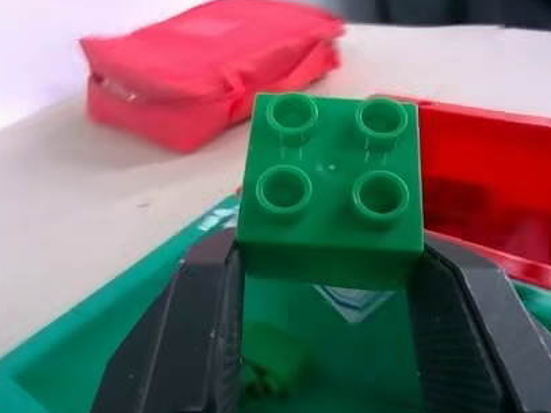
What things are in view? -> There is a green toy block with four studs, two dark gripper fingers, a green bin with a few blurry items inside, a red bin, and a red fabric case on a pale tabletop.
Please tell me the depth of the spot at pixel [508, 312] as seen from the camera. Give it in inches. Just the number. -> 2.6
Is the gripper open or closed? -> The gripper is closed on a green block, which keeps its fingers apart.
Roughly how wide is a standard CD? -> About 12 cm across
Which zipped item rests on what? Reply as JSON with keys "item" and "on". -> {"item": "red fabric case", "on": "pale tabletop"}
